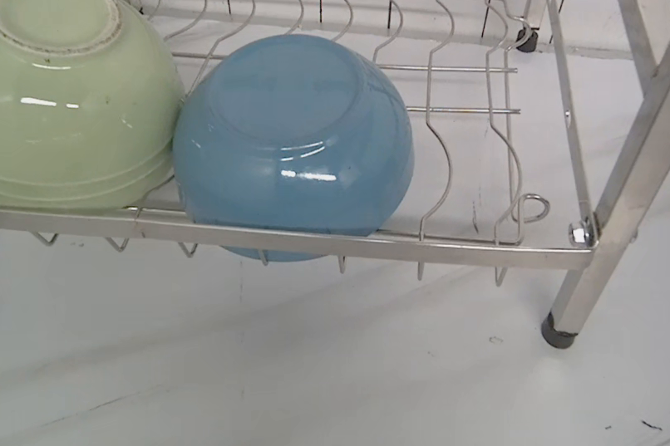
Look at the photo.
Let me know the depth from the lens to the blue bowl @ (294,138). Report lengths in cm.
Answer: Roughly 21.5 cm.
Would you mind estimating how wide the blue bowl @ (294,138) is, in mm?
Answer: Best guess: 97 mm.
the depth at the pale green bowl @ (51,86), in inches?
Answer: Roughly 8.1 in.
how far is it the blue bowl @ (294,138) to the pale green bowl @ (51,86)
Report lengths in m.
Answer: Close to 0.091 m.
